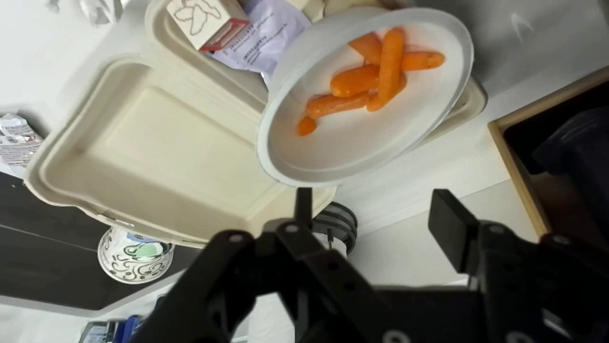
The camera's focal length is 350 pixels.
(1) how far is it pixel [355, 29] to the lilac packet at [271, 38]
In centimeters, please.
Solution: 9.4cm
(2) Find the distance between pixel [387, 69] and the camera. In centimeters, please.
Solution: 25.3cm
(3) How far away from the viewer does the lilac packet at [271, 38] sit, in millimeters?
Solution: 246mm
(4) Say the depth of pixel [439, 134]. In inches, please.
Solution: 12.6in
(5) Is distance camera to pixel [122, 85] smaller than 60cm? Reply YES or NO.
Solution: YES
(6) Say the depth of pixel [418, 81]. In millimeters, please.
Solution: 268mm
